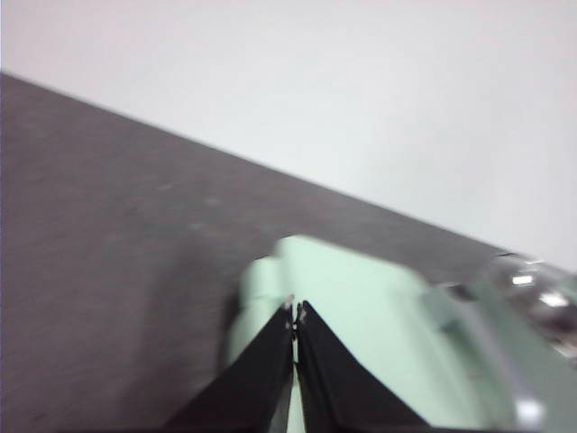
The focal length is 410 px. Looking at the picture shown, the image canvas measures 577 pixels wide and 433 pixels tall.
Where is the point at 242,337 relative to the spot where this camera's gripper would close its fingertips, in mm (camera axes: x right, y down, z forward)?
(-39, 59, 177)

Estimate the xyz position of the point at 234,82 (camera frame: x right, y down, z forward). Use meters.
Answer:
(-0.099, -0.220, 0.670)

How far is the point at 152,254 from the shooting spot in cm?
42.0

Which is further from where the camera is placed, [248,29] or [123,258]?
[248,29]

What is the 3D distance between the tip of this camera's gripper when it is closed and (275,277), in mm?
217

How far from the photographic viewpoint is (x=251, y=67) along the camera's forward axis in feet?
2.173

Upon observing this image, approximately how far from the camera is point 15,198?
0.405 m

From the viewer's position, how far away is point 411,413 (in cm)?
7.0

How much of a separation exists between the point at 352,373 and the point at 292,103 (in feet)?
2.173

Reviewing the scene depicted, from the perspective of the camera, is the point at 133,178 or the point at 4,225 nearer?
the point at 4,225

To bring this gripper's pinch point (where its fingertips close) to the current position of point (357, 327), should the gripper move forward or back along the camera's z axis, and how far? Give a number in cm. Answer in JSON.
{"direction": "forward", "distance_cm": 19.0}

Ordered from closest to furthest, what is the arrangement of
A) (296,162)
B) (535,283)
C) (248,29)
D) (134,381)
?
1. (134,381)
2. (535,283)
3. (248,29)
4. (296,162)

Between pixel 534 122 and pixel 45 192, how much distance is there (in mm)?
830

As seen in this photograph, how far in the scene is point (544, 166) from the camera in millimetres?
861

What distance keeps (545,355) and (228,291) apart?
284 millimetres

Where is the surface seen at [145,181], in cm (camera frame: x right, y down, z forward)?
(-19.6, -4.6, 53.7)

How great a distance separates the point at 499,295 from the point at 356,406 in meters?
0.327

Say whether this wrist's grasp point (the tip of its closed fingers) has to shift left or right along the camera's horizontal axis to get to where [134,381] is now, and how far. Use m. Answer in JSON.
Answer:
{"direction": "left", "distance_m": 0.117}

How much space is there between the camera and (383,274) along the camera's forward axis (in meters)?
0.403

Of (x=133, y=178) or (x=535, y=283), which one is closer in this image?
(x=535, y=283)

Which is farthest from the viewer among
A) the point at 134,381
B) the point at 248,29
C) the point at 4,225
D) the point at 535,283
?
the point at 248,29

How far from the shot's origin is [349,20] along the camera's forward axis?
25.75 inches

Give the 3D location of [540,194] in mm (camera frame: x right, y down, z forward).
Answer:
(535, -49, 898)

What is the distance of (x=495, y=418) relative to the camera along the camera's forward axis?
27.3 cm

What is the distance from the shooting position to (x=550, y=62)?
742mm

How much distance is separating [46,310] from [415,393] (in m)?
0.277

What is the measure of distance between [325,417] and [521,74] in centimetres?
83.6
